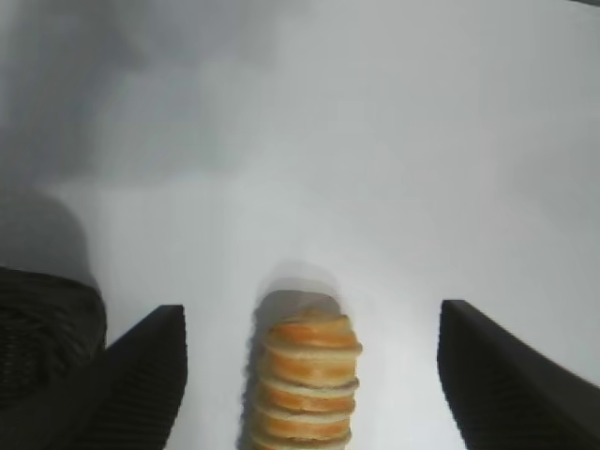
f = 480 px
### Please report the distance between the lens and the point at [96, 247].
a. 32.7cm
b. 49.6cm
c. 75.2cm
a

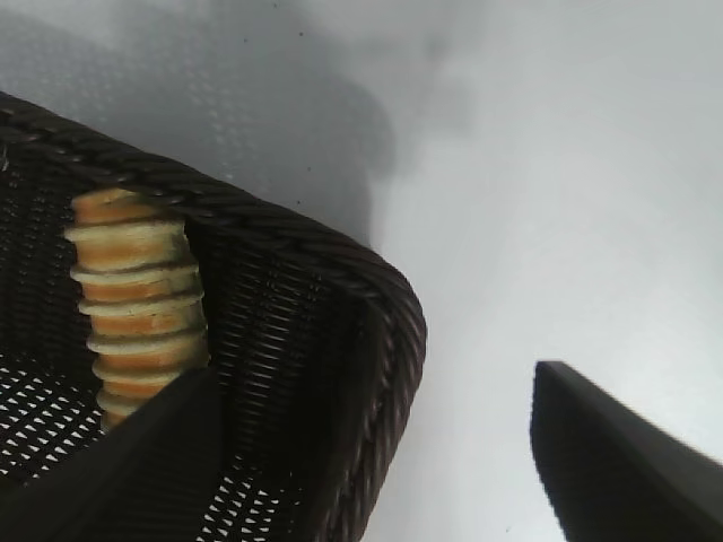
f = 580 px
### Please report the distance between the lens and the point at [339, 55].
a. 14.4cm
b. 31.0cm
b

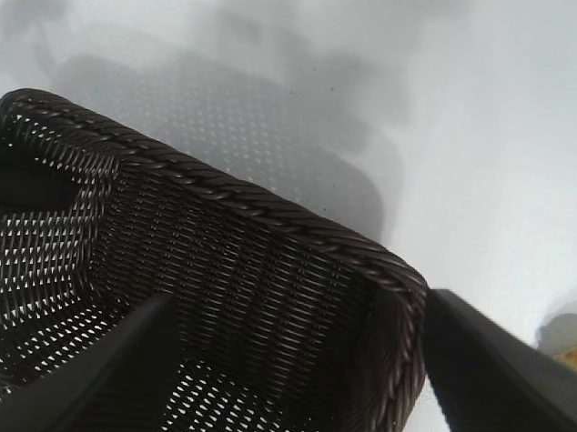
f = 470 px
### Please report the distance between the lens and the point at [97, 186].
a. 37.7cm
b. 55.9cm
a

